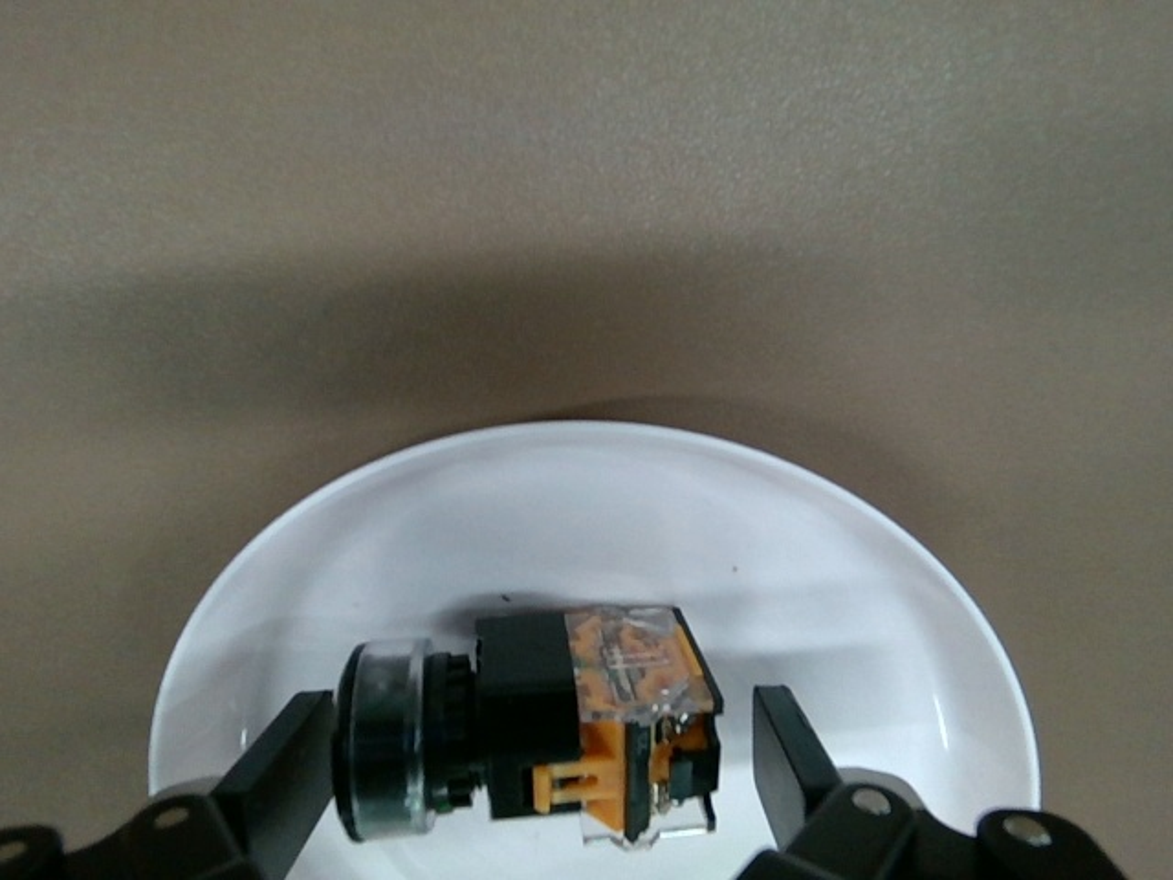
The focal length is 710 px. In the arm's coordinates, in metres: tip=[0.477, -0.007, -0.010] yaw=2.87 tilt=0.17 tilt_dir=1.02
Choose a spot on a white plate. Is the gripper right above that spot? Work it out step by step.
White plate: pixel (587, 514)
Spot straight below the gripper: (543, 701)
Offset right in the image: about 0.010 m
Offset up in the image: about 0.050 m
Image right, in the arm's axes = (cos(yaw), sin(yaw)) = (cos(2.87), sin(2.87)) = (-0.963, 0.268)
Image up, in the arm's axes = (-sin(yaw), cos(yaw)) = (-0.268, -0.963)
Move = offset right * image right + offset up * image up = 0.010 * (-0.963, 0.268) + 0.050 * (-0.268, -0.963) = (-0.023, -0.045) m
Target = tip + move = (0.477, -0.007) + (-0.023, -0.045) = (0.454, -0.052) m
Distance to move = sqrt((-0.023)^2 + (-0.045)^2) = 0.051 m
Lined up (within 0.02 m)? 0.051 >= 0.02, so no
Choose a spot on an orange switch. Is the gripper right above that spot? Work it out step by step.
Orange switch: pixel (534, 725)
Spot straight below the gripper: (543, 701)
Offset right in the image: about 0.002 m
Offset up in the image: about 0.025 m (measured parallel to the ground, though from here the point appears below the landing spot)
Image right, in the arm's axes = (cos(yaw), sin(yaw)) = (cos(2.87), sin(2.87)) = (-0.963, 0.268)
Image up, in the arm's axes = (-sin(yaw), cos(yaw)) = (-0.268, -0.963)
Move = offset right * image right + offset up * image up = 0.002 * (-0.963, 0.268) + 0.025 * (-0.268, -0.963) = (-0.009, -0.024) m
Target = tip + move = (0.477, -0.007) + (-0.009, -0.024) = (0.468, -0.031) m
Distance to move = sqrt((-0.009)^2 + (-0.024)^2) = 0.026 m
Lined up (within 0.02 m)? 0.026 >= 0.02, so no
